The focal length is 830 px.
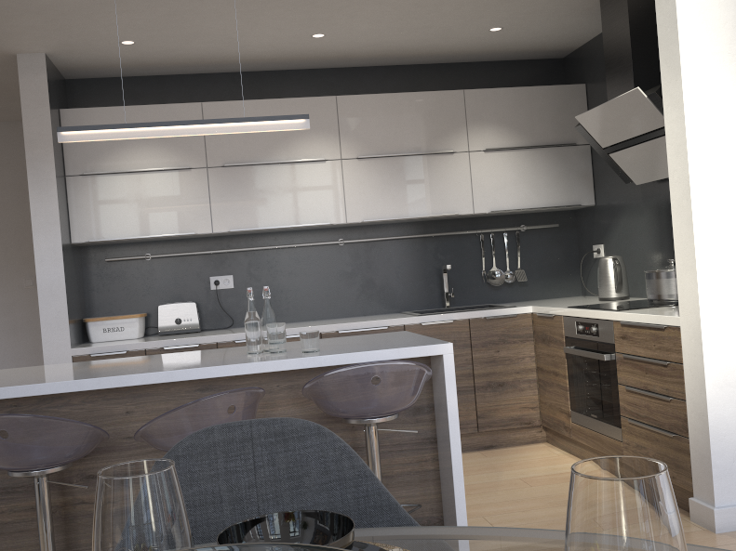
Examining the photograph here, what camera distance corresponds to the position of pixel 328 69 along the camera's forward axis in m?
5.44

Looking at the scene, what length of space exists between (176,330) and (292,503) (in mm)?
3813

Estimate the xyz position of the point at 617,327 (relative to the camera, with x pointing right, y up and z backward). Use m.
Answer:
(1.19, -0.25, -3.96)

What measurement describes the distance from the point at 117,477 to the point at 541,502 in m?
3.47

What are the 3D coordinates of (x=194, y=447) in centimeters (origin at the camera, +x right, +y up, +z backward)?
(-30, -30, -143)

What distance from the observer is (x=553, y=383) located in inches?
189

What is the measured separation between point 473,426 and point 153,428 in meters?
2.66

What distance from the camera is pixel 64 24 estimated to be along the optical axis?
412 centimetres

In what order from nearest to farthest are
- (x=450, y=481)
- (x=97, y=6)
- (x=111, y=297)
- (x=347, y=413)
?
(x=347, y=413) < (x=450, y=481) < (x=97, y=6) < (x=111, y=297)

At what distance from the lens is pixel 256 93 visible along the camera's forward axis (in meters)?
5.35

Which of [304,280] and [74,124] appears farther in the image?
[304,280]

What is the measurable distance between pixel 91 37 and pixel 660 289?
3.22 m

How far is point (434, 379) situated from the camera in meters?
3.25

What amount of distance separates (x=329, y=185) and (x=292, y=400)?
2.20 metres

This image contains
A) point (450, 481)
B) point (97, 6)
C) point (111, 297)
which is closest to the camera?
point (450, 481)

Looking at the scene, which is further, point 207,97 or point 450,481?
point 207,97

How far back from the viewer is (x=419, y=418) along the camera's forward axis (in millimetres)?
3267

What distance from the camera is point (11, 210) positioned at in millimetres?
6222

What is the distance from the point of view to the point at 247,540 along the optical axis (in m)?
1.00

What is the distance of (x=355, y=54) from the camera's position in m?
5.16

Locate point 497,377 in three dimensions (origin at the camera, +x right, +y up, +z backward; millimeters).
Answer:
(782, -619, -4995)

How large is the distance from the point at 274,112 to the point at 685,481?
3.10 m

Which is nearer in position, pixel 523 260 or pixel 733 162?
pixel 733 162
